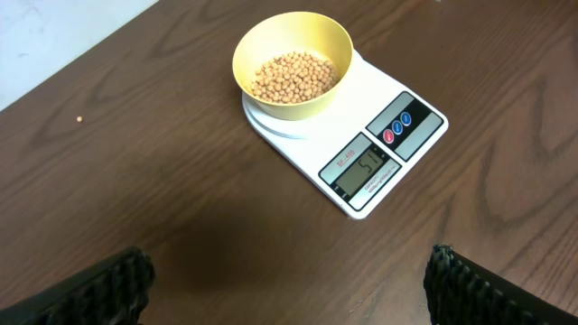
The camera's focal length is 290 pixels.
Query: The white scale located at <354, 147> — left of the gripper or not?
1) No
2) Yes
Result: 1) No
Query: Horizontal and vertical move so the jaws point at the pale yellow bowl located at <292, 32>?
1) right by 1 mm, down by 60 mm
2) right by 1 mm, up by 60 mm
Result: 2) right by 1 mm, up by 60 mm
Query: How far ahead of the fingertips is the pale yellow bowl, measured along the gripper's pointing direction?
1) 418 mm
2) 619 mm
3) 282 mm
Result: 3) 282 mm
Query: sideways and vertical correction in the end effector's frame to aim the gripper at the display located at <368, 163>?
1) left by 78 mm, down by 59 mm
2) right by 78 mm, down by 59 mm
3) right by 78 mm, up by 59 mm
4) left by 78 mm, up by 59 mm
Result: 2) right by 78 mm, down by 59 mm
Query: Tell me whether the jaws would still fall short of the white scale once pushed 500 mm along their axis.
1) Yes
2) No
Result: 2) No
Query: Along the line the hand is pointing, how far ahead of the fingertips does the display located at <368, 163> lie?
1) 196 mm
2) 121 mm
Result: 1) 196 mm
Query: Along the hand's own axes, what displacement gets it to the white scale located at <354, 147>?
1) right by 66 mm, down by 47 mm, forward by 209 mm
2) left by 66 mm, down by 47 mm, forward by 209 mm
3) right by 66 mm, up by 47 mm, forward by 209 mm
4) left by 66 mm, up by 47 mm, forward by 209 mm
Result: 1) right by 66 mm, down by 47 mm, forward by 209 mm
